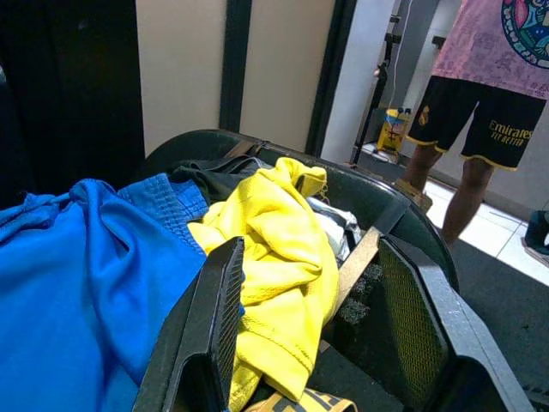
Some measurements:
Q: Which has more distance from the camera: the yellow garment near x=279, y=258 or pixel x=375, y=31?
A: pixel x=375, y=31
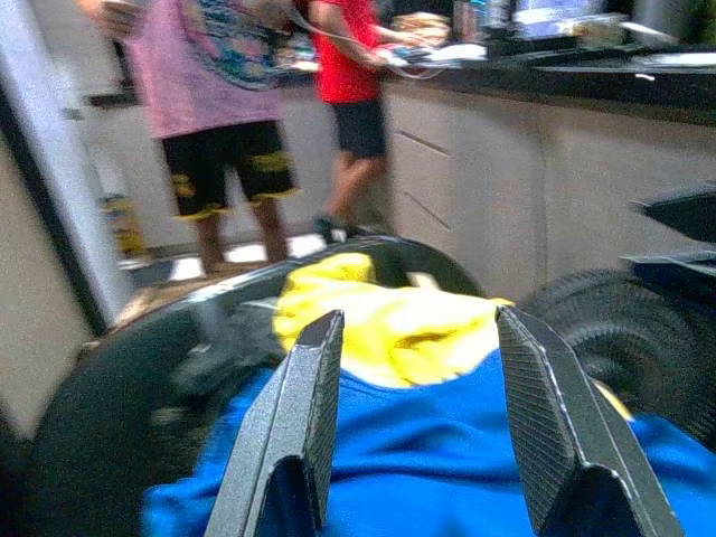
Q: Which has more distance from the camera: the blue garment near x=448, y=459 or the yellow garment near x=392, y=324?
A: yellow garment
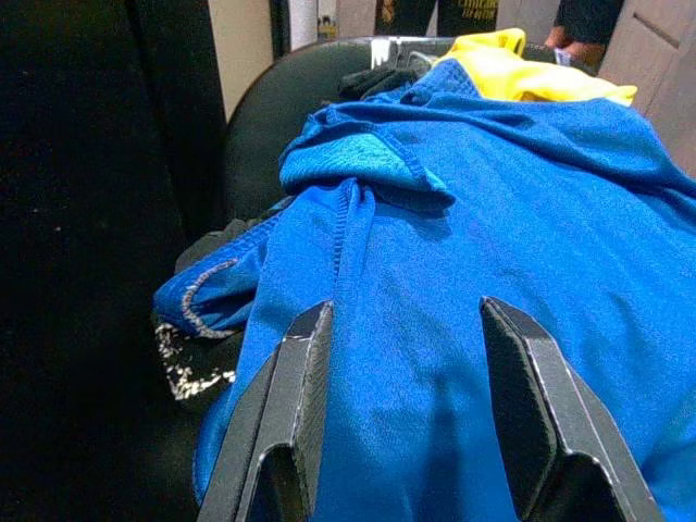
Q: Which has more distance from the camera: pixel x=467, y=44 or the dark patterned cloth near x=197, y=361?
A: pixel x=467, y=44
